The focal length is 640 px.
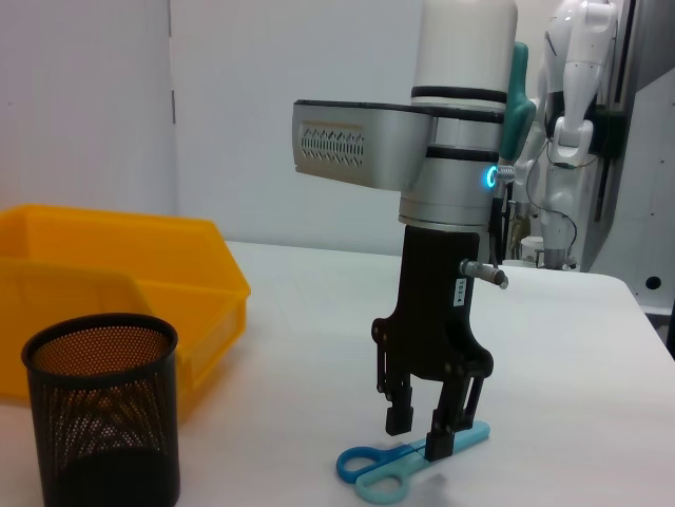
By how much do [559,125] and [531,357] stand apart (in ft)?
4.66

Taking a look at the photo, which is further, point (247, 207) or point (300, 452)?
point (247, 207)

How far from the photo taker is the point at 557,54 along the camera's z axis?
194.6 cm

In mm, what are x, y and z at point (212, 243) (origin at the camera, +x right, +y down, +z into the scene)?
(-101, -11, 555)

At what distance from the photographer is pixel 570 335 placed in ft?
2.08

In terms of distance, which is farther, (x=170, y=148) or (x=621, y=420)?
(x=170, y=148)

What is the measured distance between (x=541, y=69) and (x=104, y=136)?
173.5cm

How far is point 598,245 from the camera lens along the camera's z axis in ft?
6.67

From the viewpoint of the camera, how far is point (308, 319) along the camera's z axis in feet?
2.15

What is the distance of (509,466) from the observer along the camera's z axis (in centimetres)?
43.5

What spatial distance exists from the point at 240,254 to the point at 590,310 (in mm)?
435

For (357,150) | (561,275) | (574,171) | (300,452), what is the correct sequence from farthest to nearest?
(574,171) > (561,275) > (300,452) > (357,150)

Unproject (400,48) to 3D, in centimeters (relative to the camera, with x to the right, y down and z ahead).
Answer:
(8.7, -25.6, 79.6)

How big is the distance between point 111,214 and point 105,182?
7.10 inches

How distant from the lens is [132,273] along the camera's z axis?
579 millimetres

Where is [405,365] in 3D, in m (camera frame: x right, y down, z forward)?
(0.044, 0.064, 0.377)

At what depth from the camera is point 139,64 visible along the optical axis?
774mm

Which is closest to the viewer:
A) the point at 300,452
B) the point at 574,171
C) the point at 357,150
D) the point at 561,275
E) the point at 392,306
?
the point at 357,150

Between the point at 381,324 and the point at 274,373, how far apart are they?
18.1cm

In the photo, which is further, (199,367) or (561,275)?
(561,275)

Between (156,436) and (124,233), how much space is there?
0.25 metres

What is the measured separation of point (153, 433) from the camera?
0.37 metres

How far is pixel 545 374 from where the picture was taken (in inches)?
21.96
